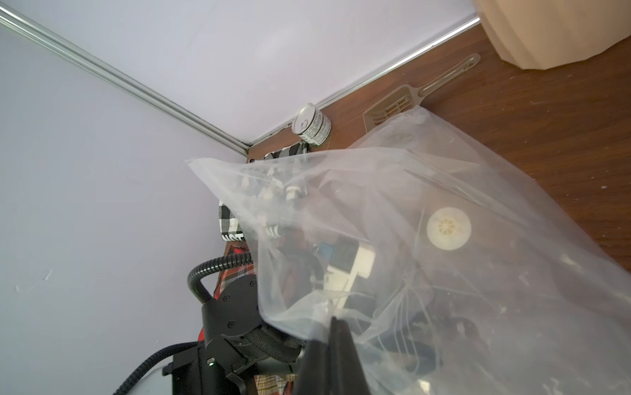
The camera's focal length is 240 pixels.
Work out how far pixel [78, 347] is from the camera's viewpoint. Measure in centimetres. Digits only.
56.2

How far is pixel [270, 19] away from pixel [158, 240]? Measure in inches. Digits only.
25.2

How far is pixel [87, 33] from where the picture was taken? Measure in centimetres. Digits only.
58.8

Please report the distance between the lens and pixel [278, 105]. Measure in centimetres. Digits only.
71.7

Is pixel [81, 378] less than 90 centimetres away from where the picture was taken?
Yep

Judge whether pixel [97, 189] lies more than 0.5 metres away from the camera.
Yep

